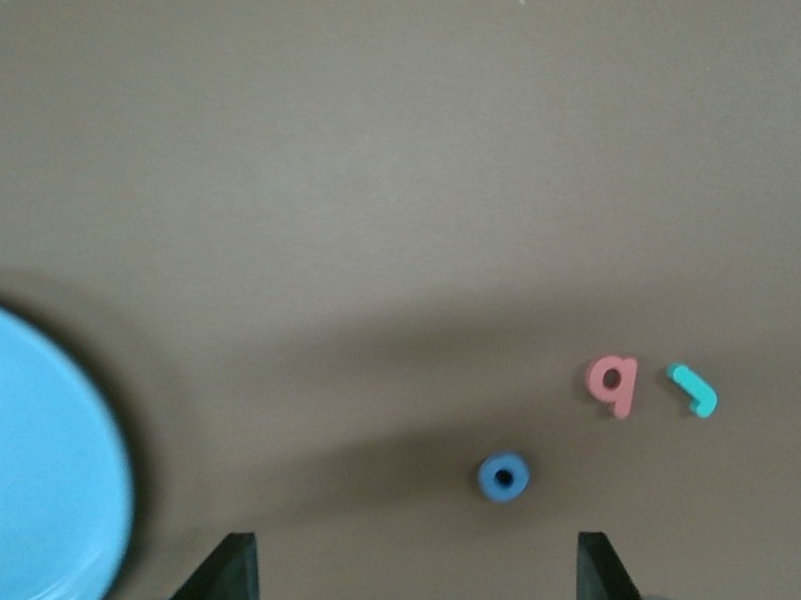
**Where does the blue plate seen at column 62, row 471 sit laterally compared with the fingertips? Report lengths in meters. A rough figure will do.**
Left: 0.18 meters.

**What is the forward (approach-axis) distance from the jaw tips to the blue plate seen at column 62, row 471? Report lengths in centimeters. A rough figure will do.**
About 10 centimeters.

